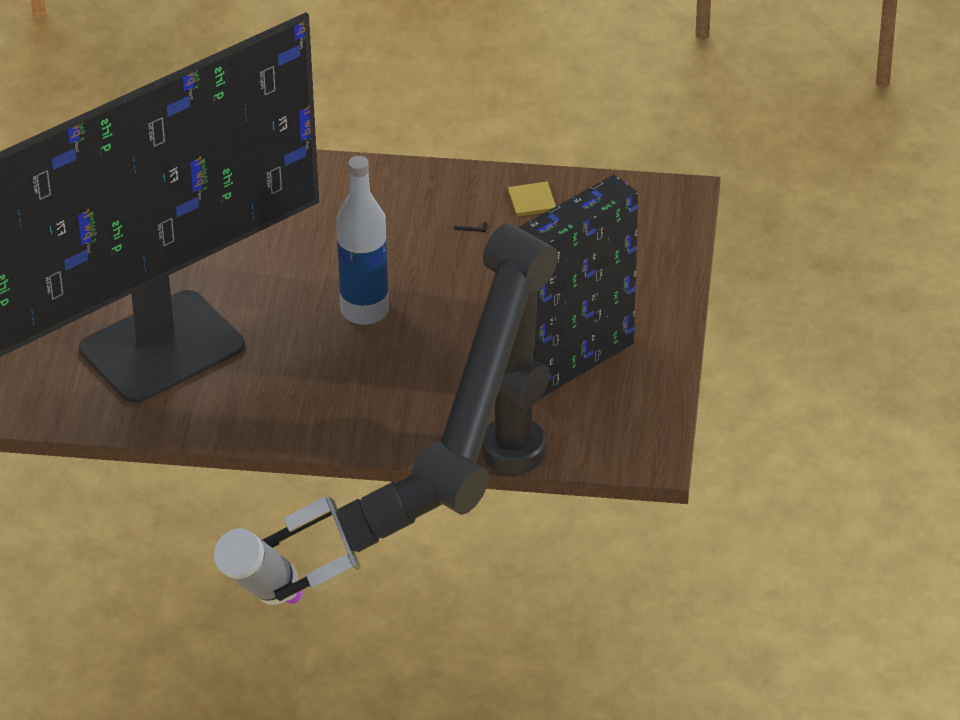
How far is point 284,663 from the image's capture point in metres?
5.889

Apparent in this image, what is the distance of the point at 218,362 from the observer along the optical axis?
5476 mm

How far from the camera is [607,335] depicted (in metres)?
5.443

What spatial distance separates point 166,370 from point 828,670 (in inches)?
48.82

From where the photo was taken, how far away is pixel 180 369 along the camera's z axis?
545.8 centimetres

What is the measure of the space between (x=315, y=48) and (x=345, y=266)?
166.7cm

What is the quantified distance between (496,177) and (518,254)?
76.9 centimetres

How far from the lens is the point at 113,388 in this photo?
5.440m

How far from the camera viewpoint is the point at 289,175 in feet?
17.895

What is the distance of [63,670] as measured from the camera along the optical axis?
5883mm

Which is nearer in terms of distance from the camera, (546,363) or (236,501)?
(546,363)

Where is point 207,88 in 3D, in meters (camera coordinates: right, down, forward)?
(-0.402, -0.401, 5.233)

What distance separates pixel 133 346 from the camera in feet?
18.034

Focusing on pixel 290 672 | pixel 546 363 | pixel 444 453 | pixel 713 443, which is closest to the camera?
pixel 444 453

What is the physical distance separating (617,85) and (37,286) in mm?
1999

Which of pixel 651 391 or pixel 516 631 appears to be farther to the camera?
pixel 516 631

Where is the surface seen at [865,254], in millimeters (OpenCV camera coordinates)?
(718, -197, 6605)
